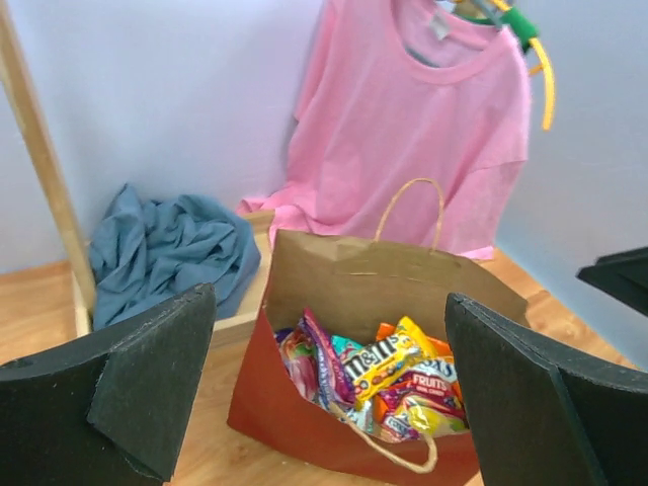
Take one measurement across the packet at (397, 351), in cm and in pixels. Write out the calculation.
Real span ≈ 10.6 cm
Edge pixels: (353, 383), (424, 334)
Span in pixels = √((424 - 353)² + (383 - 334)²) = 86 px
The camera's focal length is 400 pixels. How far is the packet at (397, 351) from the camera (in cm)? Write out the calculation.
Distance = focal length · real span / span in pixels = 400 · 10.6 / 86 = 49.3 cm
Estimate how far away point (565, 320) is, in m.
0.79
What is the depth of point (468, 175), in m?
0.50
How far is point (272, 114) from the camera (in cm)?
71.1
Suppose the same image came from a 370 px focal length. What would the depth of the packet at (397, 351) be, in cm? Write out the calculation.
Distance = focal length · real span / span in pixels = 370 · 10.6 / 86 = 45.6 cm
